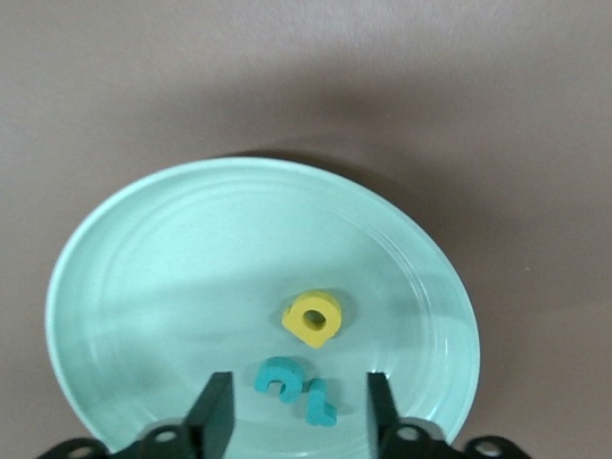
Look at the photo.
What's the straight distance from the green plate at pixel <130, 258> over to the point at <320, 188>? Estimated: 9.5 cm.
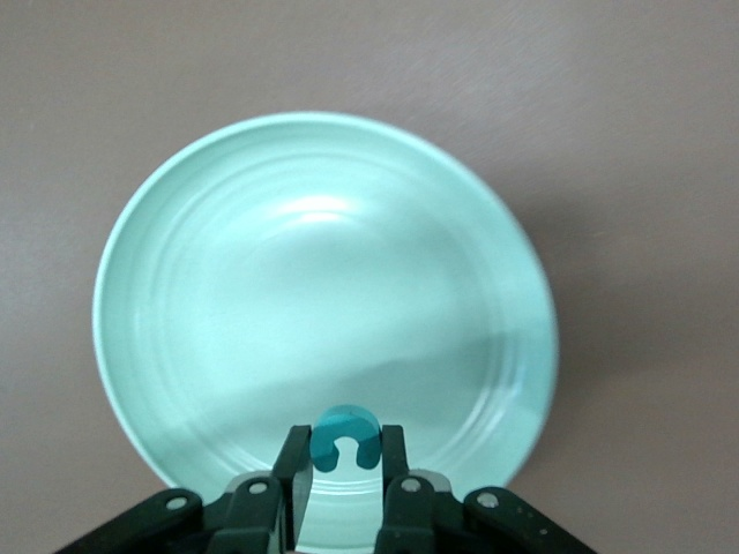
What's the straight distance from the green plate at pixel <288, 277> over to the point at <177, 493>? Estimated: 10.6 cm.
